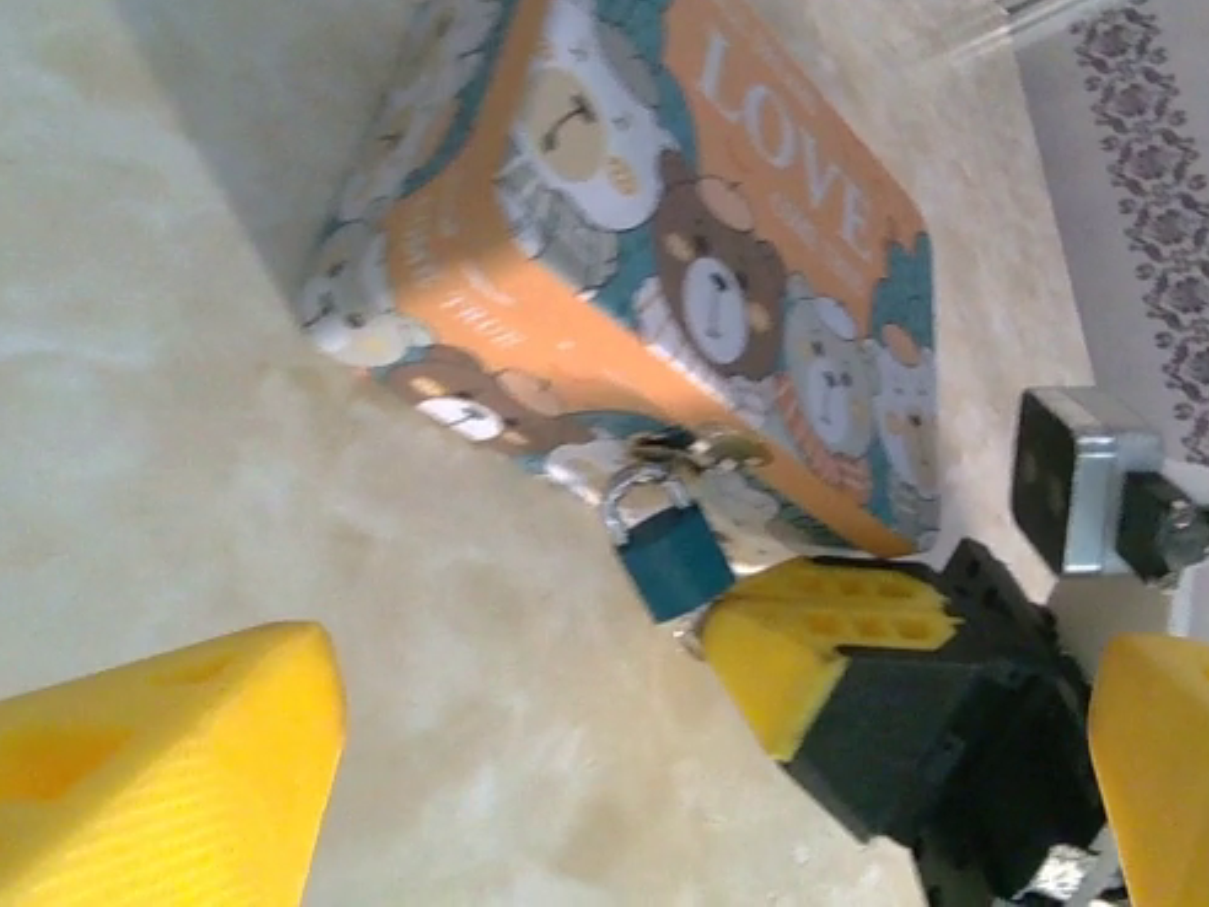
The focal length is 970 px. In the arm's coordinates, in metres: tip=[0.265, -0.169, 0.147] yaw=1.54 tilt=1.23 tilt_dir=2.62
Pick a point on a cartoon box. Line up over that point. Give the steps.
Cartoon box: pixel (608, 229)
Going straight down, the gripper lands at: (93, 759)
Error right in the picture ≈ 0.037 m
Error up in the picture ≈ 0.098 m
Picture right, in the arm's axes = (cos(yaw), sin(yaw)) = (cos(1.54), sin(1.54)) = (0.031, 1.000)
Picture up, in the arm's axes = (-sin(yaw), cos(yaw)) = (-1.000, 0.031)
Move = error right · picture right + error up · picture up = 0.037 · (0.031, 1.000) + 0.098 · (-1.000, 0.031) = (-0.097, 0.040) m
Target = tip + move = (0.265, -0.169) + (-0.097, 0.040) = (0.168, -0.129) m
Distance to move = √((-0.097)² + 0.040²) = 0.105 m
Lined up already (within 0.02 m)? 0.105 ≥ 0.02, so no
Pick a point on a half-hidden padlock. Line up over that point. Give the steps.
Half-hidden padlock: pixel (672, 556)
Going straight down, the gripper lands at: (93, 759)
Error right in the picture ≈ 0.103 m
Error up in the picture ≈ 0.053 m
Picture right, in the arm's axes = (cos(yaw), sin(yaw)) = (cos(1.54), sin(1.54)) = (0.031, 1.000)
Picture up, in the arm's axes = (-sin(yaw), cos(yaw)) = (-1.000, 0.031)
Move = error right · picture right + error up · picture up = 0.103 · (0.031, 1.000) + 0.053 · (-1.000, 0.031) = (-0.050, 0.105) m
Target = tip + move = (0.265, -0.169) + (-0.050, 0.105) = (0.215, -0.064) m
Distance to move = √((-0.050)² + 0.105²) = 0.116 m
Lined up already (within 0.02 m)? 0.116 ≥ 0.02, so no
